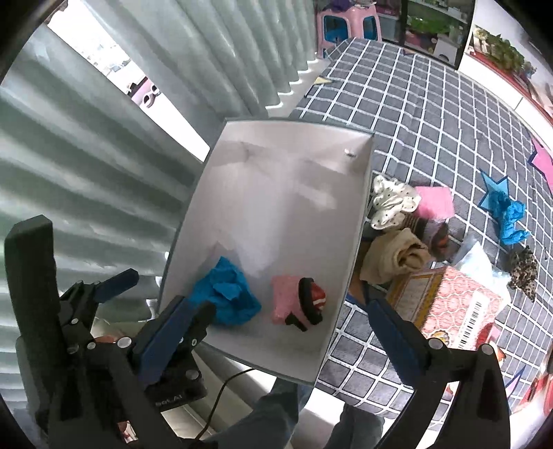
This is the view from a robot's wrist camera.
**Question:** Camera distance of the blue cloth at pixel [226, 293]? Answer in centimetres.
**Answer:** I'd say 25.9 centimetres.

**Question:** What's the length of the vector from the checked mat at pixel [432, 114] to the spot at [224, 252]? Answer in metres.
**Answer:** approx 0.470 metres

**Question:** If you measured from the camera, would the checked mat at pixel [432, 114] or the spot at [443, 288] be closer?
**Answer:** The spot at [443, 288], by the look of it.

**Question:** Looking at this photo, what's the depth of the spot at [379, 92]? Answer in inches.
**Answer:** The depth is 12.7 inches.

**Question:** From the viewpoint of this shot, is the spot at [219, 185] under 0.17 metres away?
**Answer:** no

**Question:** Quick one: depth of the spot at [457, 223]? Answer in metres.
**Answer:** Looks like 0.248 metres.

